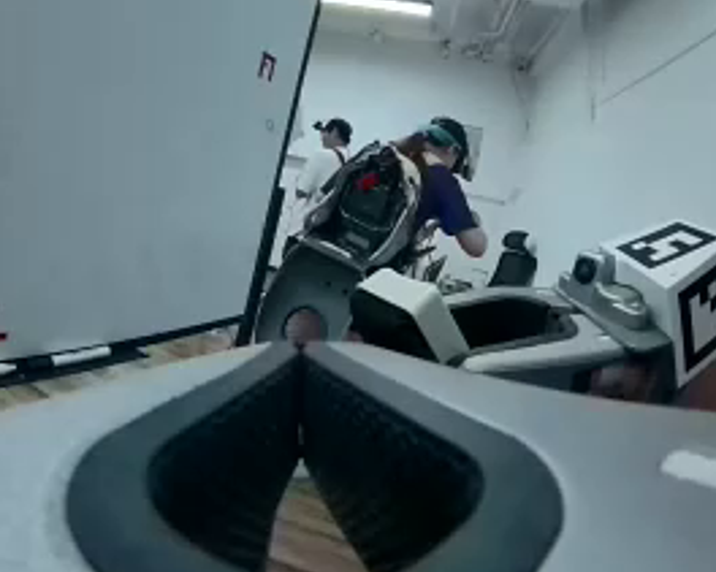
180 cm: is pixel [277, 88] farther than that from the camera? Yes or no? no
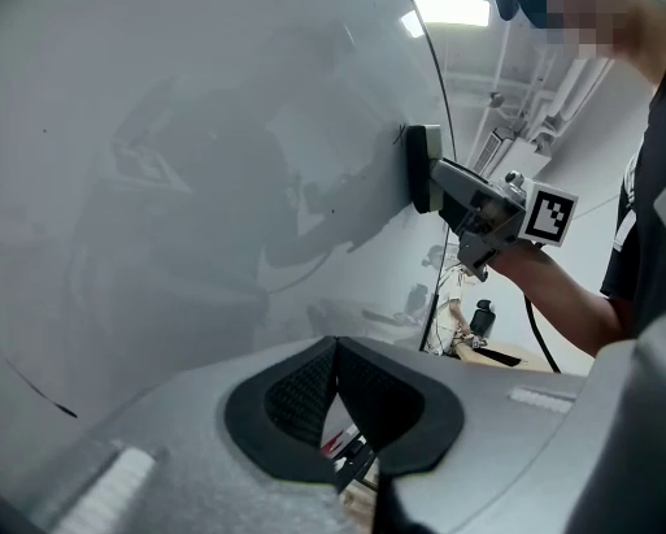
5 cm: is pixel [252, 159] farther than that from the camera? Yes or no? yes
